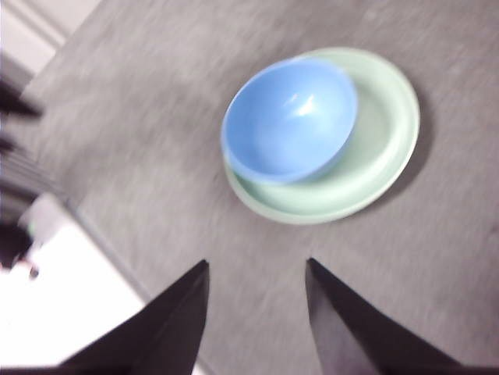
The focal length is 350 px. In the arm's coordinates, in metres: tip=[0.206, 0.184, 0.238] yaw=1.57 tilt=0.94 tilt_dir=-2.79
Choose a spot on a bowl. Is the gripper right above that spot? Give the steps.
Bowl: at (290, 119)
Where the gripper would land: (364, 332)
Error right in the image ~ -0.047 m
Error up in the image ~ 0.221 m
Image right, in the arm's axes = (cos(yaw), sin(yaw)) = (cos(1.57), sin(1.57)) = (0.001, 1.000)
Image up, in the arm's axes = (-sin(yaw), cos(yaw)) = (-1.000, 0.001)
Move = error right * image right + error up * image up = -0.047 * (0.001, 1.000) + 0.221 * (-1.000, 0.001) = (-0.221, -0.047) m
New position = tip + move = (0.206, 0.184) + (-0.221, -0.047) = (-0.015, 0.137) m
Length of the move = sqrt((-0.221)**2 + (-0.047)**2) = 0.226 m
Lined up (within 0.02 m)? 0.226 >= 0.02, so no
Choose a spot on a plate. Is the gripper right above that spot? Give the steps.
Plate: at (378, 151)
Where the gripper would land: (364, 332)
Error right in the image ~ 0.038 m
Error up in the image ~ 0.162 m
Image right, in the arm's axes = (cos(yaw), sin(yaw)) = (cos(1.57), sin(1.57)) = (0.001, 1.000)
Image up, in the arm's axes = (-sin(yaw), cos(yaw)) = (-1.000, 0.001)
Move = error right * image right + error up * image up = 0.038 * (0.001, 1.000) + 0.162 * (-1.000, 0.001) = (-0.162, 0.038) m
New position = tip + move = (0.206, 0.184) + (-0.162, 0.038) = (0.044, 0.222) m
Length of the move = sqrt((-0.162)**2 + 0.038**2) = 0.166 m
Lined up (within 0.02 m)? 0.166 >= 0.02, so no
